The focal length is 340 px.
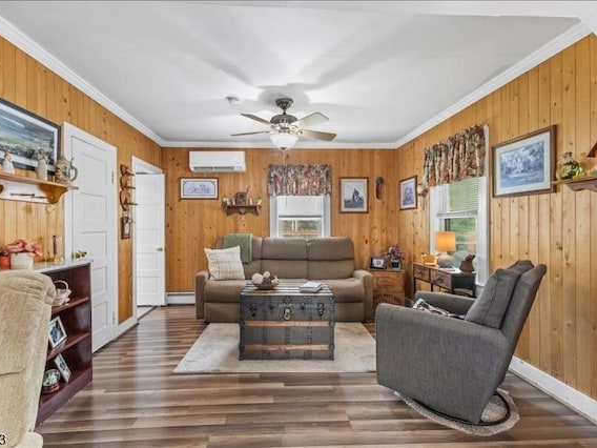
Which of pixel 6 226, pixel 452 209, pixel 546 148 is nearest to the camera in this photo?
pixel 6 226

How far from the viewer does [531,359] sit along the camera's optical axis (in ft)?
9.25

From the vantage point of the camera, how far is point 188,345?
3549mm

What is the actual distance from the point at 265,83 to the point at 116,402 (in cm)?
289

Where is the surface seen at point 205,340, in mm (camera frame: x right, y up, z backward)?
(-1026, -1277, -3690)

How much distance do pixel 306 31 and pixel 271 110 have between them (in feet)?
5.38

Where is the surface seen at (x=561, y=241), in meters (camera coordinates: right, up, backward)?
(1.90, -0.13, -2.52)

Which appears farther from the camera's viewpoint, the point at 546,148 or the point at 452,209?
the point at 452,209

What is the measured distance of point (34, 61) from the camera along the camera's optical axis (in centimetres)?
252

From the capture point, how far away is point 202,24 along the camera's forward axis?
88.0 inches

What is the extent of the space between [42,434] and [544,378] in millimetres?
3511

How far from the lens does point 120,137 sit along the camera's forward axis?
12.9 ft

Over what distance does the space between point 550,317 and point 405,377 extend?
125 cm

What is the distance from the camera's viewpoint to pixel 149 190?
5.31 m

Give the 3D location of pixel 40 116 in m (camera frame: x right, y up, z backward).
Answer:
(-2.01, 0.84, -2.57)

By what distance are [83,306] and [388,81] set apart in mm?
3295

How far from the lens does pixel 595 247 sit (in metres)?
2.26

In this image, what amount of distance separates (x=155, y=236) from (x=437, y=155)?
14.0ft

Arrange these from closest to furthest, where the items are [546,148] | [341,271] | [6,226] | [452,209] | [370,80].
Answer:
[6,226]
[546,148]
[370,80]
[452,209]
[341,271]

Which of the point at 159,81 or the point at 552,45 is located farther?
the point at 159,81

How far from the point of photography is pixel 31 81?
249cm

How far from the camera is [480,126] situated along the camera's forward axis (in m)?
3.43

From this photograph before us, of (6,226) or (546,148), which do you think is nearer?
(6,226)
